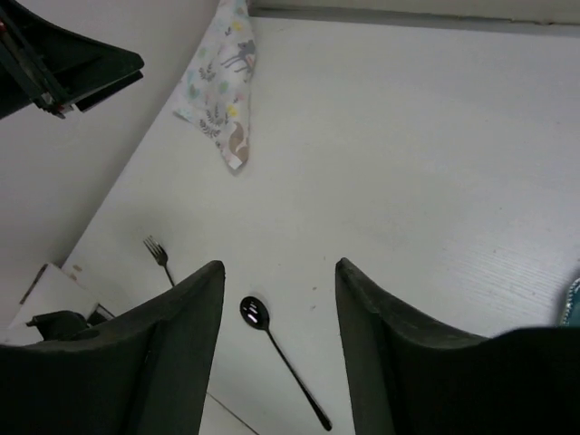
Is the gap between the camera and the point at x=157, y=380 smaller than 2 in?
No
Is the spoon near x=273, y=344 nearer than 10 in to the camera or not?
No
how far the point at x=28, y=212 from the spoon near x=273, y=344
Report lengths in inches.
21.8
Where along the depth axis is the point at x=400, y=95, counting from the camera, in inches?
22.8
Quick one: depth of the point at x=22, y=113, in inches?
24.6
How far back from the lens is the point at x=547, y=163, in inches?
18.1
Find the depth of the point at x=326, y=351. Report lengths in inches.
19.0
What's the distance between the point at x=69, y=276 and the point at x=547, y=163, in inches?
33.5
